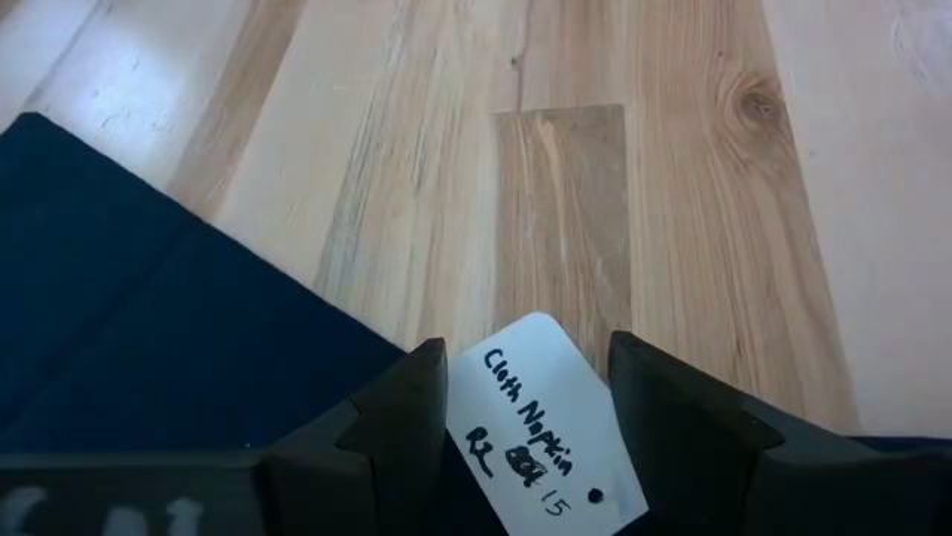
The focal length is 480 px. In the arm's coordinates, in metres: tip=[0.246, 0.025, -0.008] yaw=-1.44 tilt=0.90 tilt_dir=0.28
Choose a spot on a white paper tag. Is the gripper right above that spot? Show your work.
White paper tag: at (530, 407)
Going straight down, the gripper lands at: (527, 362)
Offset right in the image ≈ 0.000 m
Offset up in the image ≈ -0.011 m
Image right, in the arm's axes = (cos(yaw), sin(yaw)) = (cos(-1.44), sin(-1.44)) = (0.130, -0.991)
Image up, in the arm's axes = (-sin(yaw), cos(yaw)) = (0.991, 0.130)
Move = offset right * image right + offset up * image up = 0.000 * (0.130, -0.991) + (-0.011) * (0.991, 0.130) = (-0.011, -0.001) m
New position = tip + move = (0.246, 0.025) + (-0.011, -0.001) = (0.235, 0.024) m
Length of the move = sqrt((-0.011)^2 + (-0.001)^2) = 0.011 m
Lined up (within 0.02 m)? 0.011 < 0.02, so yes
